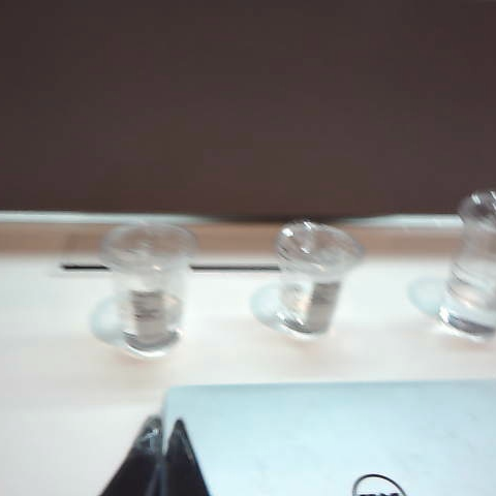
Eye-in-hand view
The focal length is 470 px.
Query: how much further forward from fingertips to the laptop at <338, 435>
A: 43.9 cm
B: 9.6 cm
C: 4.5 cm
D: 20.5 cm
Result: D
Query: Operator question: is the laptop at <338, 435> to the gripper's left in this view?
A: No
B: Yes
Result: A
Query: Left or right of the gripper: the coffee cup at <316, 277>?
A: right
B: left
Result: A
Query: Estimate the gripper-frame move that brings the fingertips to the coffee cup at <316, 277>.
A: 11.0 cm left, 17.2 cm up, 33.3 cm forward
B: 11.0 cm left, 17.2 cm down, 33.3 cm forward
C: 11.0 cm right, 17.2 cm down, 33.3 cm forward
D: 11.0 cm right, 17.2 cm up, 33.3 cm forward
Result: C
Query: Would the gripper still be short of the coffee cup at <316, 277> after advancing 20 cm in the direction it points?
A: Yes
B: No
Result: A
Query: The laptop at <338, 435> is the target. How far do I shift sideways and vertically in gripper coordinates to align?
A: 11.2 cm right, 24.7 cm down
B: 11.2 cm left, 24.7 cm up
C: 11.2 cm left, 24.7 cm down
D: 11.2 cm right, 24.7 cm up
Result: A
